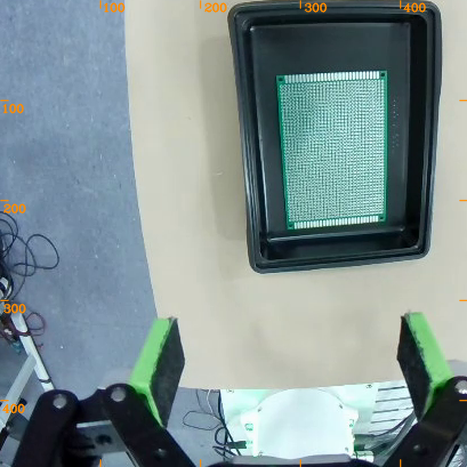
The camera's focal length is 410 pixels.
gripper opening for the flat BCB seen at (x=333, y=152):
7.8 centimeters.
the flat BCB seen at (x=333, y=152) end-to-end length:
11.8 centimeters.
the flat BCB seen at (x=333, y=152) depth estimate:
30.1 centimeters.
